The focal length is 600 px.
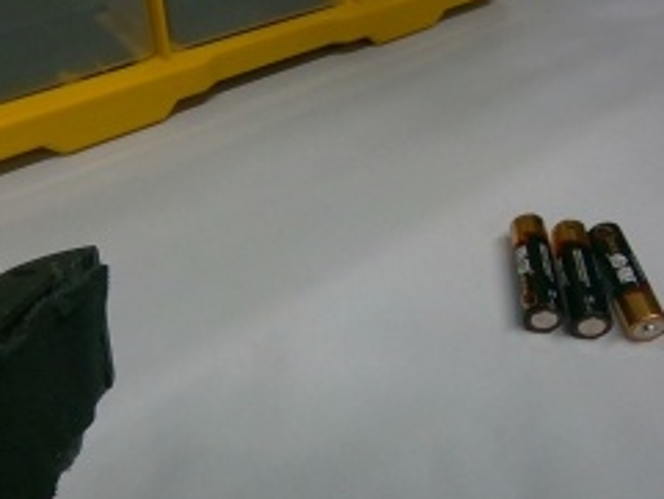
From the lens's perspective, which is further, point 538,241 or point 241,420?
point 538,241

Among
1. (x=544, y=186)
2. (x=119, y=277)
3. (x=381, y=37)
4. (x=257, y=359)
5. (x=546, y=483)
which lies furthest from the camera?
(x=381, y=37)

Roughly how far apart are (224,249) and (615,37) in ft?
1.011

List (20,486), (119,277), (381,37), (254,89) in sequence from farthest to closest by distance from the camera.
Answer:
1. (381,37)
2. (254,89)
3. (119,277)
4. (20,486)

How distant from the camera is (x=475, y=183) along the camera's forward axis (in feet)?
0.883

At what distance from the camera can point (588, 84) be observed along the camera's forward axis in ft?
1.119

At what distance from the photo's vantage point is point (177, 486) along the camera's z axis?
0.546ft

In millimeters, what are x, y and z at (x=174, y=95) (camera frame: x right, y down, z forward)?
(-75, -73, 287)

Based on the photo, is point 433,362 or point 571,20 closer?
point 433,362

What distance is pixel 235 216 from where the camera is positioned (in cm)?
24.6

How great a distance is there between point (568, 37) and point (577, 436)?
292mm

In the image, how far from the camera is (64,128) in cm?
26.0

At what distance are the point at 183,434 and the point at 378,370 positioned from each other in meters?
0.064

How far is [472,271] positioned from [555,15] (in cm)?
26.6

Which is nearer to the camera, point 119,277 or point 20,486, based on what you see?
point 20,486

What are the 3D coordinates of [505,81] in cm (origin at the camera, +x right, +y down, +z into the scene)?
(9.9, -9.6, 33.8)

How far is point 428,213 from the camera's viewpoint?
0.253 m

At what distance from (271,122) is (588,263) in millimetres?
162

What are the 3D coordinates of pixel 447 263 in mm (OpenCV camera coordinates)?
(45, 5, 233)

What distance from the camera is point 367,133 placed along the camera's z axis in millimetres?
294

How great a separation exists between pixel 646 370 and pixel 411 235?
0.321 ft

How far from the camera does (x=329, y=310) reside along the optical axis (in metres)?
0.214

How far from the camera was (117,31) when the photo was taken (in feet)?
0.873
